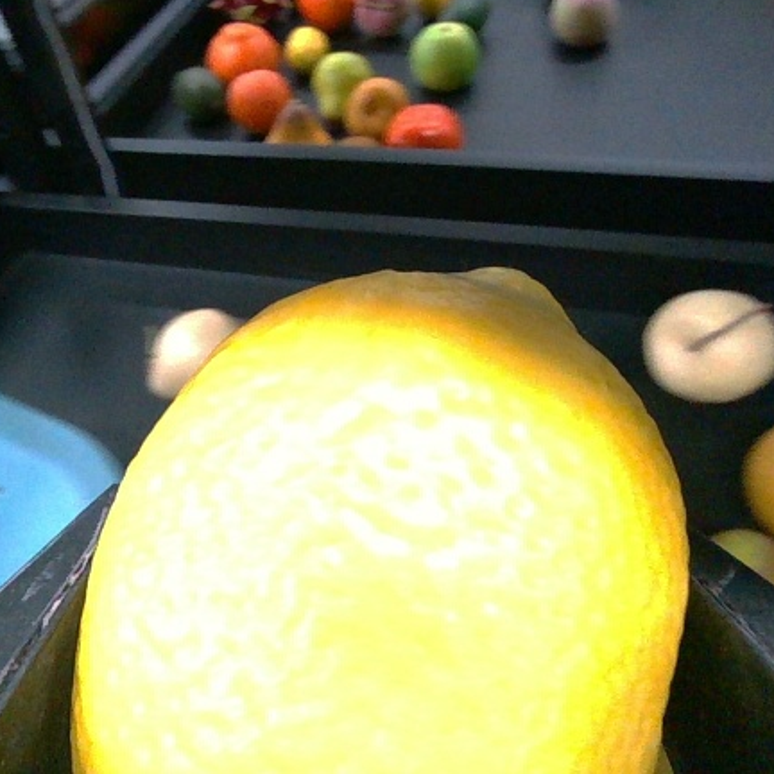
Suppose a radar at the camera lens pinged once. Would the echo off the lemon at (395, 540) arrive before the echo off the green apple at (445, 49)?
Yes
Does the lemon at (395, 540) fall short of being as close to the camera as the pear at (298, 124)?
No
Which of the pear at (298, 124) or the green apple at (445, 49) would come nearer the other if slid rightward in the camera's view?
The pear
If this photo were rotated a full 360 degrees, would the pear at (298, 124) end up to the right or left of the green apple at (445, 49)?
Left
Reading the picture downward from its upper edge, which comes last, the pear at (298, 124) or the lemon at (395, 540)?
The lemon
